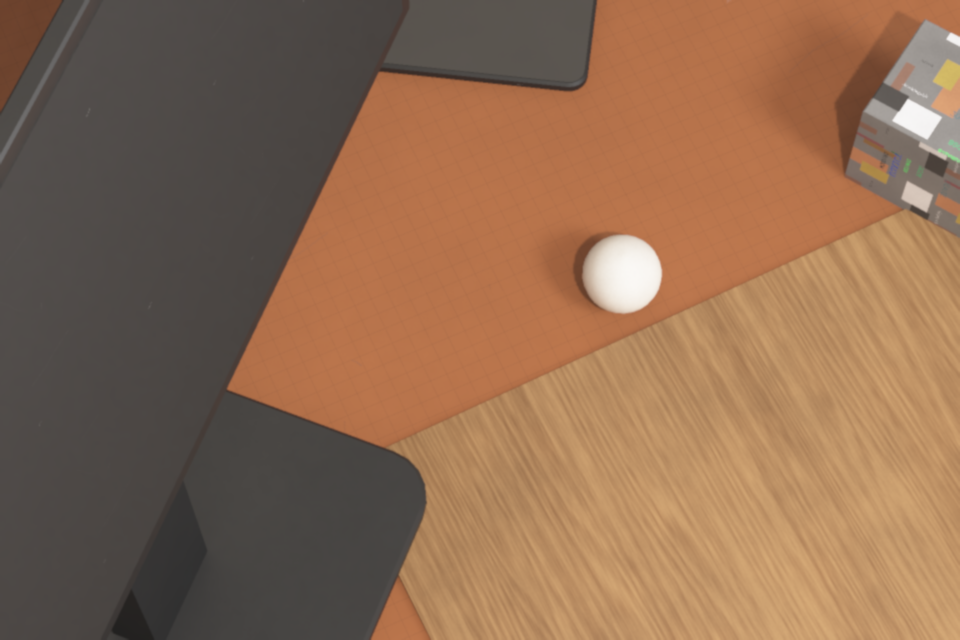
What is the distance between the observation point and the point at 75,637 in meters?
0.943

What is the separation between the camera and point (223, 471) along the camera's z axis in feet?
3.816

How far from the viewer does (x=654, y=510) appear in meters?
1.163

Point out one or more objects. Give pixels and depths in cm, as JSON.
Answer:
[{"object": "ball", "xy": [621, 274], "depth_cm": 117.9}]

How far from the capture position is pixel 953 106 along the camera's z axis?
3.868ft

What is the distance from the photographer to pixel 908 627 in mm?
1137

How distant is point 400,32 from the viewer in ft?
4.180

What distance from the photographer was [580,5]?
1.280 meters

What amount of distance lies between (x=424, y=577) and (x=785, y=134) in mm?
314

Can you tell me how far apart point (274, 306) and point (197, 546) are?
0.492 feet

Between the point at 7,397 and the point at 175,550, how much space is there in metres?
0.325

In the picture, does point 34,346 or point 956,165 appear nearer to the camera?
point 34,346

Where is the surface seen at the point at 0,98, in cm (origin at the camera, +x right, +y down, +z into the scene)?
(-26.0, -12.0, 126.8)

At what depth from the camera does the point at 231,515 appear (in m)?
1.153

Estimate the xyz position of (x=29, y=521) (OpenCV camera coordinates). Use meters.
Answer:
(-0.161, 0.072, 0.837)

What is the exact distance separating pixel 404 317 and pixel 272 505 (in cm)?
12.6

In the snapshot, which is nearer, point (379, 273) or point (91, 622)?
point (91, 622)

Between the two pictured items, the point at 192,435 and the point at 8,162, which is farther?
the point at 192,435
